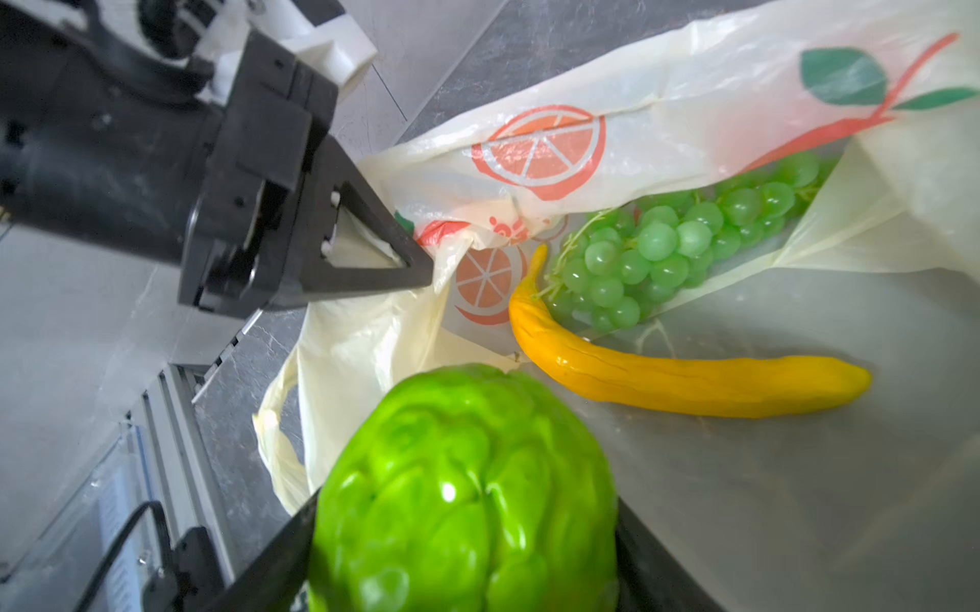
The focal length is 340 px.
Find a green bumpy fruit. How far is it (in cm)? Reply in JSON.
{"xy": [461, 450], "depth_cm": 6.8}
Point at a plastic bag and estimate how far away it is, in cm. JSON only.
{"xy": [689, 106], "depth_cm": 13.5}
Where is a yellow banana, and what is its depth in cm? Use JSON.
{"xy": [679, 381], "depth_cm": 17.6}
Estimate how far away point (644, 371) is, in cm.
18.3
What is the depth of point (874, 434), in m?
0.162
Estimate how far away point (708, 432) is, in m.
0.187
